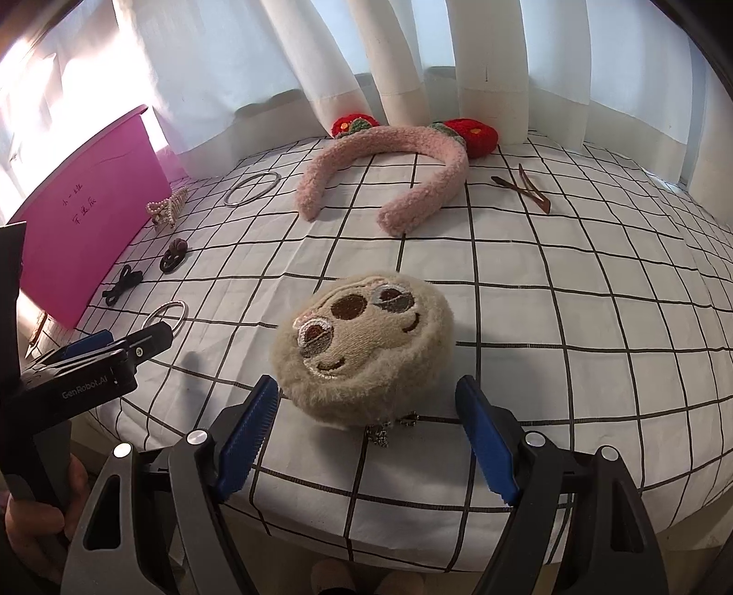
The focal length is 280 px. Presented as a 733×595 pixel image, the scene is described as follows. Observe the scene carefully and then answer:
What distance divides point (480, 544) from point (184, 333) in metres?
0.219

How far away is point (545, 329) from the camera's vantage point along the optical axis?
128 millimetres

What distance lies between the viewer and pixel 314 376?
0.095 metres

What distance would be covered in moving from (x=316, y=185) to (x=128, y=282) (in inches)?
9.49

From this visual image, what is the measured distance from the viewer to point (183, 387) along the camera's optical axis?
0.477ft

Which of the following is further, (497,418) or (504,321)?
(504,321)

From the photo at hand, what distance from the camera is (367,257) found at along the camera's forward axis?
185mm

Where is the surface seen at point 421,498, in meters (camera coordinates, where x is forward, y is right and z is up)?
(0.092, 0.022, -0.081)

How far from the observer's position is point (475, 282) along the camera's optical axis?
0.156 metres

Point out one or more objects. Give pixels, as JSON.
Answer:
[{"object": "white curtains", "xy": [255, 68]}]

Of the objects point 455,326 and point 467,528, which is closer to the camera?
point 467,528

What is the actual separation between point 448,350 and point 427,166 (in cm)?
21.8

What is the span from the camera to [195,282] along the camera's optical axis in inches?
8.31

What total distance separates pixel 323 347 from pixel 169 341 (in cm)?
12.9

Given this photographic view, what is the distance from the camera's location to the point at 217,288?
7.76 inches

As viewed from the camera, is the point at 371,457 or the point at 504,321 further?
the point at 504,321

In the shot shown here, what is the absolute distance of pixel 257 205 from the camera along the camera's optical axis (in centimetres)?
27.2

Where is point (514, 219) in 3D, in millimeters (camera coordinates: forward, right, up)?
(185, 109, 59)
